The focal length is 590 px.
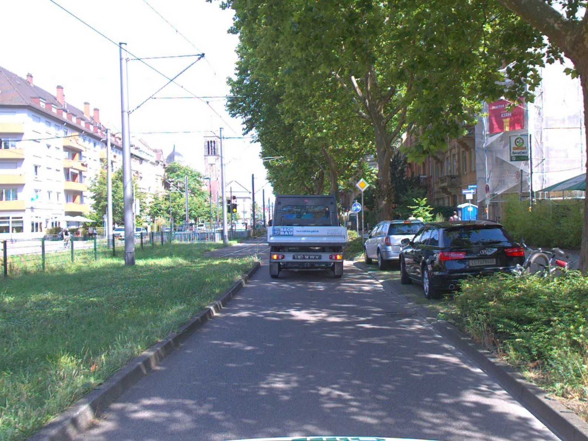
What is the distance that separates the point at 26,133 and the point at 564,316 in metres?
74.5

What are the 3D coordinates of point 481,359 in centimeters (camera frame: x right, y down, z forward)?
(204, 145, 642)

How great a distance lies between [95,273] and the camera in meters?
18.3

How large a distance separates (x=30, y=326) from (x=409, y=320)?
19.1 feet

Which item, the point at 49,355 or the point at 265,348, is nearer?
the point at 49,355

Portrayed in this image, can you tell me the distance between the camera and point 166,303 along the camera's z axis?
433 inches

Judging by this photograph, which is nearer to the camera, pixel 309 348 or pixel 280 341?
pixel 309 348

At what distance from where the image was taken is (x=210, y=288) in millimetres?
13365

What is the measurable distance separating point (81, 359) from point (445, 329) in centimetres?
481

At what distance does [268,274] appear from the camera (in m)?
18.0

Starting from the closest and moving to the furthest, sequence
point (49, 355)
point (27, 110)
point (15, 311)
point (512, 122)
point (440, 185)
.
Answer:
point (49, 355)
point (15, 311)
point (512, 122)
point (440, 185)
point (27, 110)

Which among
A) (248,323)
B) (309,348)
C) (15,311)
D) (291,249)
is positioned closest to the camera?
(309,348)

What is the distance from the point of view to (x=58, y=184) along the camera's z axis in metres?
80.4

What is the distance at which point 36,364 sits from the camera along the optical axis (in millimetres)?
6488

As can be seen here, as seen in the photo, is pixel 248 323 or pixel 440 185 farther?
pixel 440 185

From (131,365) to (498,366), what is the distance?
3.68 meters

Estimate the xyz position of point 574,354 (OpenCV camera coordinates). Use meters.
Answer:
(2.43, 1.10, 5.08)

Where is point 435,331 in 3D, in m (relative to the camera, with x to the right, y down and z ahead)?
(2.02, 1.52, 8.47)

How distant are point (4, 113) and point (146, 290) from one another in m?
66.3

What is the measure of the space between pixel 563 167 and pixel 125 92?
31.6 m

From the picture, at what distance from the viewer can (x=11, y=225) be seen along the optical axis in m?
70.7

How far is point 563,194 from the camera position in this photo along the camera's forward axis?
40793 mm

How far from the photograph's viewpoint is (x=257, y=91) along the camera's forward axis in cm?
4286
